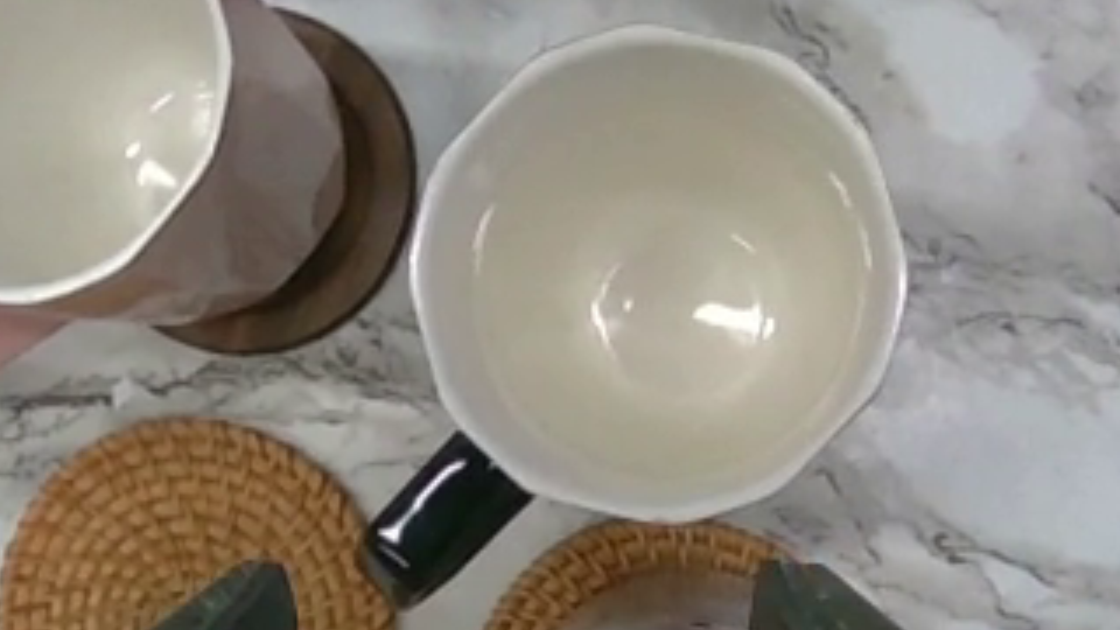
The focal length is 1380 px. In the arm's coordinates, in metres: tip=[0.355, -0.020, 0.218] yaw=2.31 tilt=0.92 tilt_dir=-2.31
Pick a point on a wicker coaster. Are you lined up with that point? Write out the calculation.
Wicker coaster: pixel (162, 505)
Spot straight below the gripper: (635, 519)
Error right in the picture ≈ -0.123 m
Error up in the picture ≈ 0.004 m
Picture right, in the arm's axes = (cos(yaw), sin(yaw)) = (cos(2.31), sin(2.31)) = (-0.674, 0.739)
Picture up, in the arm's axes = (-sin(yaw), cos(yaw)) = (-0.739, -0.674)
Move = error right · picture right + error up · picture up = -0.123 · (-0.674, 0.739) + 0.004 · (-0.739, -0.674) = (0.080, -0.094) m
Target = tip + move = (0.355, -0.020) + (0.080, -0.094) = (0.435, -0.114) m
Distance to move = √(0.080² + (-0.094)²) = 0.123 m
Lined up (within 0.02 m)? 0.123 ≥ 0.02, so no
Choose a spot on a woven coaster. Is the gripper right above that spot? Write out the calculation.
Woven coaster: pixel (614, 551)
Spot straight below the gripper: (635, 519)
Error right in the picture ≈ -0.005 m
Error up in the picture ≈ -0.007 m
Picture right, in the arm's axes = (cos(yaw), sin(yaw)) = (cos(2.31), sin(2.31)) = (-0.674, 0.739)
Picture up, in the arm's axes = (-sin(yaw), cos(yaw)) = (-0.739, -0.674)
Move = error right · picture right + error up · picture up = -0.005 · (-0.674, 0.739) + (-0.007) · (-0.739, -0.674) = (0.009, 0.001) m
Target = tip + move = (0.355, -0.020) + (0.009, 0.001) = (0.364, -0.019) m
Distance to move = √(0.009² + 0.001²) = 0.009 m
Lined up (within 0.02 m)? 0.009 < 0.02, so yes
